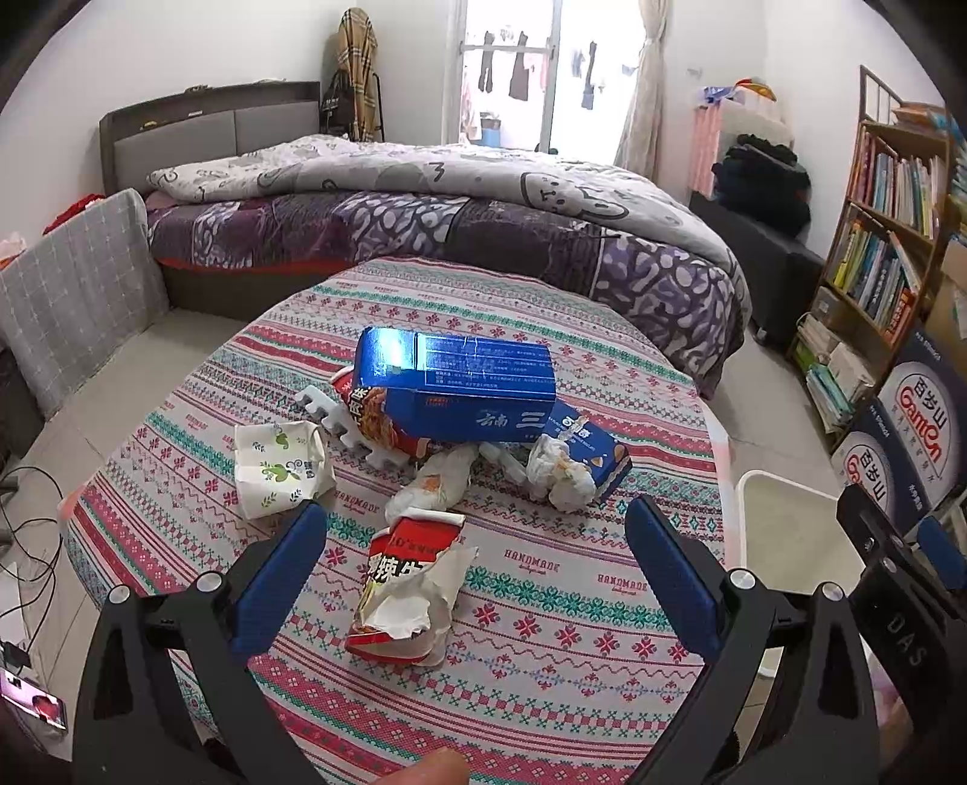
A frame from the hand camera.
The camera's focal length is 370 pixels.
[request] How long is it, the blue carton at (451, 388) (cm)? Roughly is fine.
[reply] Probably 15 centimetres.
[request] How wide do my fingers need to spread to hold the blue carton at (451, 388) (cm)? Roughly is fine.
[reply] Around 8 centimetres, I'd say.
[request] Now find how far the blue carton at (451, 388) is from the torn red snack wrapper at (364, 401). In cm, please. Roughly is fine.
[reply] Around 8 centimetres, point to point.
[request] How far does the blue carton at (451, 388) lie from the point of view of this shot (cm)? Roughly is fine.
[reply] Its depth is about 26 centimetres.
